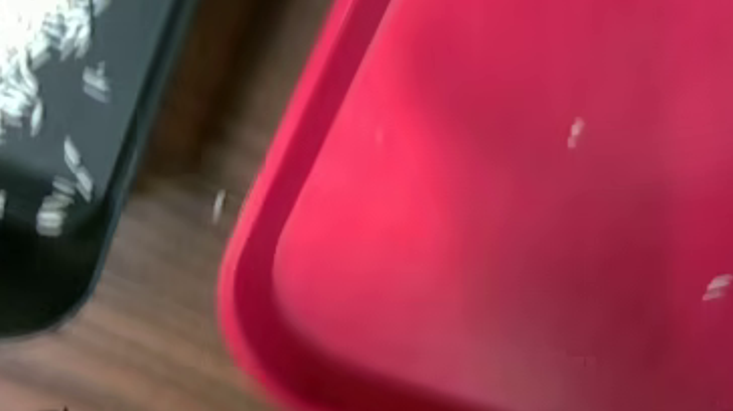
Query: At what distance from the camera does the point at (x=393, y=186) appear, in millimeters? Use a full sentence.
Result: The z-distance from the camera to the point at (x=393, y=186) is 186 mm.
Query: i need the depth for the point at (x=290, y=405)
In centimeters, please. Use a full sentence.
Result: Along the camera's viewing axis, the point at (x=290, y=405) is 20.0 cm out.
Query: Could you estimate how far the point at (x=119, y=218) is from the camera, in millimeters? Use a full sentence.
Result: The z-distance from the camera to the point at (x=119, y=218) is 186 mm.
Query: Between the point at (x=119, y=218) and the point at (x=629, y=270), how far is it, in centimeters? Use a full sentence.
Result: distance from the point at (x=629, y=270) to the point at (x=119, y=218) is roughly 15.4 cm
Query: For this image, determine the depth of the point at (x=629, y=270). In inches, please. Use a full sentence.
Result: Measured from the camera, the point at (x=629, y=270) is 8.0 in away.
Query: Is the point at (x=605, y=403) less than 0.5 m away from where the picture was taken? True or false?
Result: true
